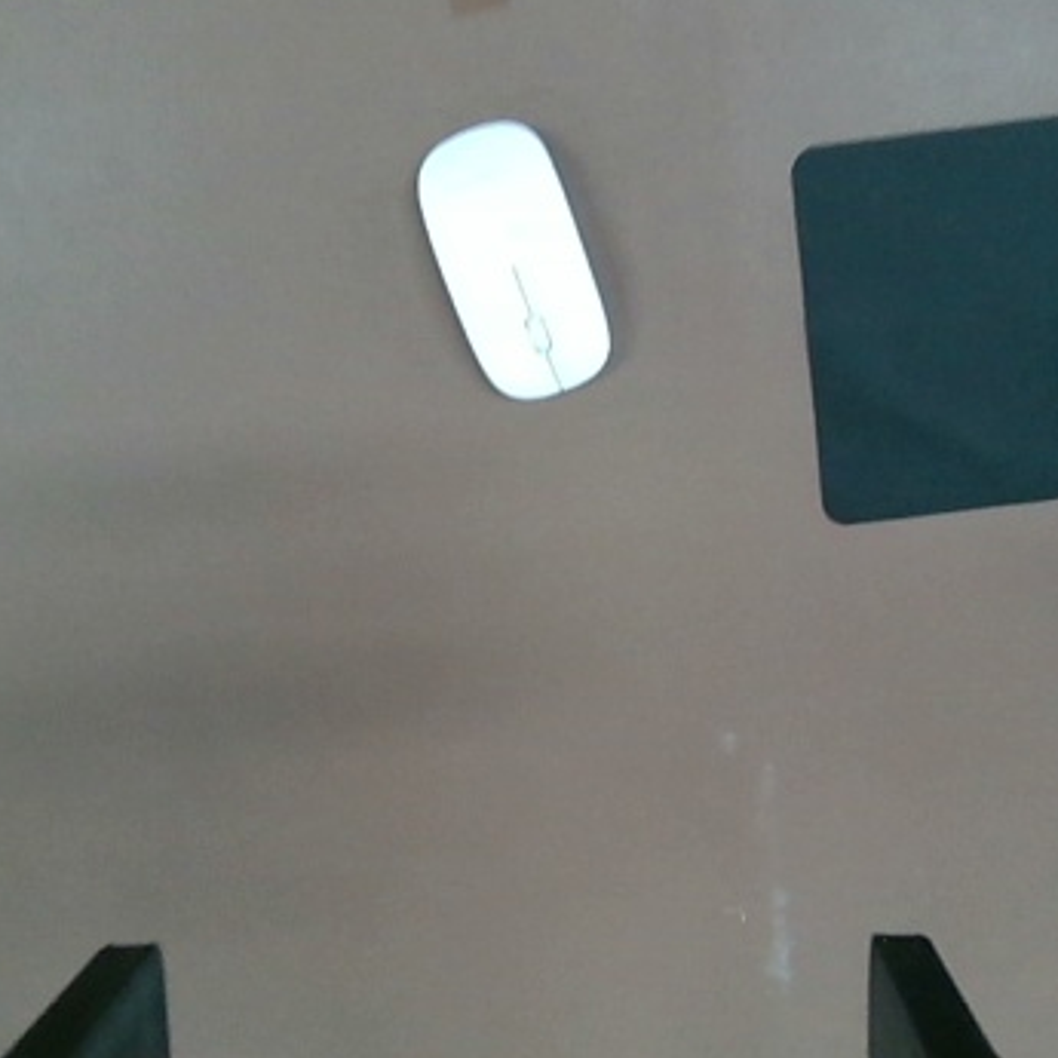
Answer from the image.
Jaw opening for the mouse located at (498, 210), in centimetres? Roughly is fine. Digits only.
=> 6
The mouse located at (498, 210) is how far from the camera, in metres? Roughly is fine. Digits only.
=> 0.49
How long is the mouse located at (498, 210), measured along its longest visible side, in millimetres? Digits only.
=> 115
